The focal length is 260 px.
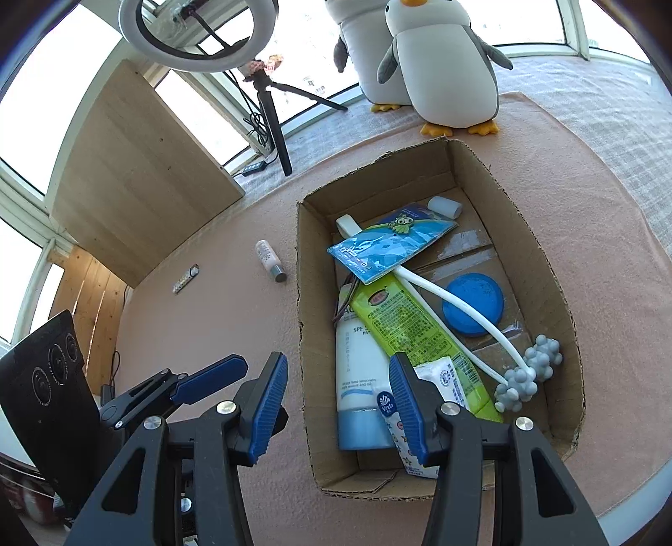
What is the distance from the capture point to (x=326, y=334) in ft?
0.696

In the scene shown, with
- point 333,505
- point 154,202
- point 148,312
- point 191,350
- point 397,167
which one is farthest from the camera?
point 148,312

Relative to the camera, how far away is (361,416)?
0.163 m

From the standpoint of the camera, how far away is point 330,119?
0.443 meters

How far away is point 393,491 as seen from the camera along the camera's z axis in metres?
0.118

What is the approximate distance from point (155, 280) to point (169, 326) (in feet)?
0.751

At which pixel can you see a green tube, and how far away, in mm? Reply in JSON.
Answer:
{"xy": [402, 328], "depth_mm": 180}

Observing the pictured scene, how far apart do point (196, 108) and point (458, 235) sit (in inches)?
22.56

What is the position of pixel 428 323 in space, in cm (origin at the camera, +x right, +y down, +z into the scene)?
(6.5, 2.2, 17.6)

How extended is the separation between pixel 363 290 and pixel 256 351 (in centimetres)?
15.7

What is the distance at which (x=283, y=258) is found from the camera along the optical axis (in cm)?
32.5

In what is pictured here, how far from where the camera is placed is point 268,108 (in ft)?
1.118

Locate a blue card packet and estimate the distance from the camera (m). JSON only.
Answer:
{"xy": [390, 248], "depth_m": 0.209}

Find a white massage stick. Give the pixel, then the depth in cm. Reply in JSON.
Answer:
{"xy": [467, 308], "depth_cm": 14.5}

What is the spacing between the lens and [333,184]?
23.7cm

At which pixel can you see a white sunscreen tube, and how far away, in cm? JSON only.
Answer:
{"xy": [357, 378], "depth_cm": 17.8}

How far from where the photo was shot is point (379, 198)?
0.251m

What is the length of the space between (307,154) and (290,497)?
500mm

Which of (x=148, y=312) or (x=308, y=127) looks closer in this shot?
(x=308, y=127)

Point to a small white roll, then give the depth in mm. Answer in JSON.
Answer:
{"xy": [444, 206], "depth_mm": 216}

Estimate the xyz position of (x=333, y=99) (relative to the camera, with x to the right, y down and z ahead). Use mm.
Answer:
(-8, -406, 438)

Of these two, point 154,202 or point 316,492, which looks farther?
point 154,202
